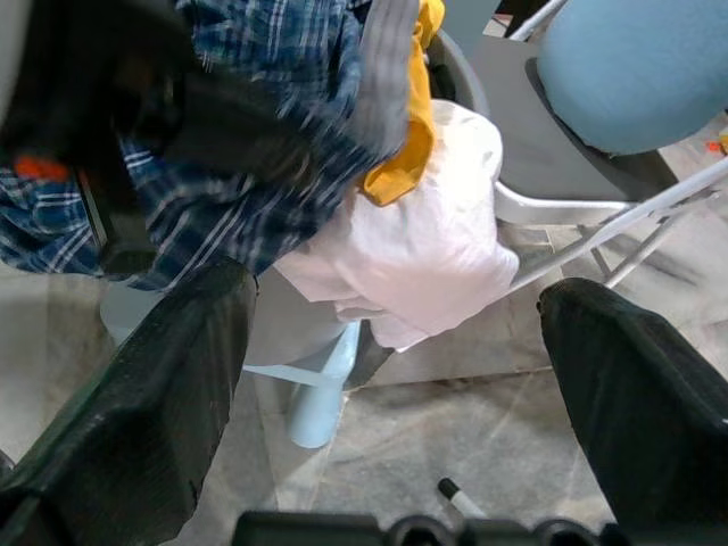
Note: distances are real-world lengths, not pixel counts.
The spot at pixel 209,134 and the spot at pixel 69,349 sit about 78.0 centimeters from each other.
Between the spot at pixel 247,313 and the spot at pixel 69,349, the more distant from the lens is the spot at pixel 69,349.
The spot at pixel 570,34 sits 69.1 centimeters from the camera.
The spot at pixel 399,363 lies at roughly 89.1 centimeters from the camera.
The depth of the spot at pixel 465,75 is 38.7 centimeters.
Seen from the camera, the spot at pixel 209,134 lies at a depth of 13.4 centimeters.
